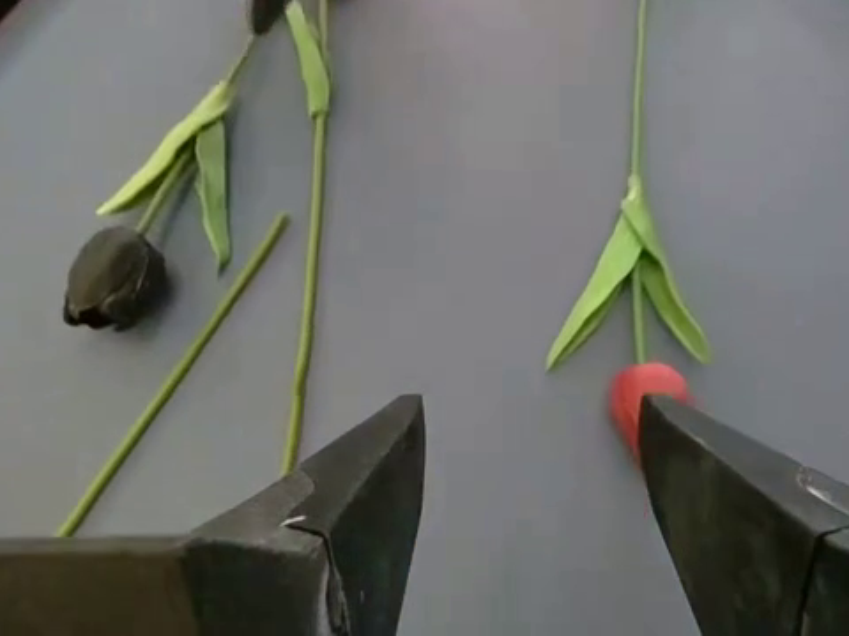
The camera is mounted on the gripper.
**Question:** Should a hand pushing the long leaf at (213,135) toward the gripper rest on its right side, camera's view? Format: JSON
**Answer:** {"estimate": "no"}

**Question:** Looking through the wrist camera, on which side of the gripper would you find the long leaf: right or left? Format: JSON
**Answer:** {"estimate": "left"}

